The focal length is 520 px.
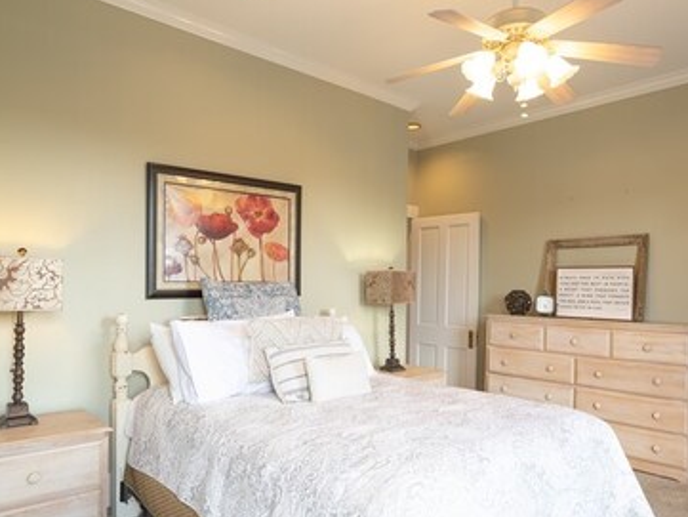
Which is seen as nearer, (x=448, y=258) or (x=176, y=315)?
(x=176, y=315)

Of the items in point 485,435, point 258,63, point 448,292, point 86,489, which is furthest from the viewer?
point 448,292

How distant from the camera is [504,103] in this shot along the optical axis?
4.45 meters

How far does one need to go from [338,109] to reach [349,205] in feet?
2.32

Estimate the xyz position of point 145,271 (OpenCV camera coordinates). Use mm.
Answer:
(-1106, 83, 2936)

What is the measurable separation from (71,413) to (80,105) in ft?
5.14

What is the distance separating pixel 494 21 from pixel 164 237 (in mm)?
2035

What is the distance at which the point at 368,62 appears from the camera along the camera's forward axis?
3.67m

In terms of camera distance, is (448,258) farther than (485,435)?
Yes

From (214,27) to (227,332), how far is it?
6.10 feet

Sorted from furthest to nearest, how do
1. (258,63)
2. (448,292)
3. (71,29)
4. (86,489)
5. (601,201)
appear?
(448,292), (601,201), (258,63), (71,29), (86,489)

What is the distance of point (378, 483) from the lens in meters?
1.44

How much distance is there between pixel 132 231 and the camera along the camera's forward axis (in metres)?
2.91

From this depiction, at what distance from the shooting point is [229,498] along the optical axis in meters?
1.83

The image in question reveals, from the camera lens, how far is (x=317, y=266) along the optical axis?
3713 millimetres

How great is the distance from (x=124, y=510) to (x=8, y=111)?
6.82 ft

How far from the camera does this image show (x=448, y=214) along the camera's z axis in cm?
521

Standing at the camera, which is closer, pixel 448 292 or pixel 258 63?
pixel 258 63

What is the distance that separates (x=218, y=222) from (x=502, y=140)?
2.89m

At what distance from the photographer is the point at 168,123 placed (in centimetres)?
308

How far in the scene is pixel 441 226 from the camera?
521cm

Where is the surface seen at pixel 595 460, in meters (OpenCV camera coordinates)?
(0.96, 0.77, 1.89)

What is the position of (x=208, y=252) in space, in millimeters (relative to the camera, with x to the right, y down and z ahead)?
(-813, -26, 3163)
